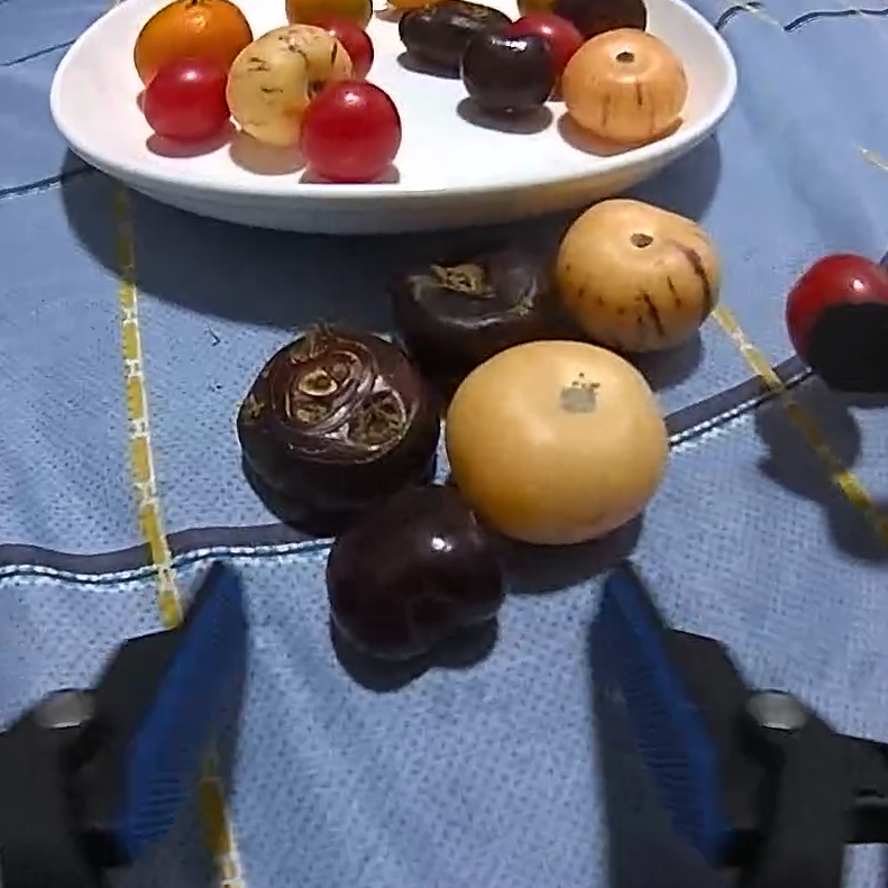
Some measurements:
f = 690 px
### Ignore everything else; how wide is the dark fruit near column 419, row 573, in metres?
0.031 m or so.

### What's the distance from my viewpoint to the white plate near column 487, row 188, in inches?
Somewhere near 6.1 in.

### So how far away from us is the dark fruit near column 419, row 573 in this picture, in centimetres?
Estimated at 11.4 cm.

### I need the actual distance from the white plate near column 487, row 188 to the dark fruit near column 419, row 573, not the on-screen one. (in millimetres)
They're about 89 mm apart.

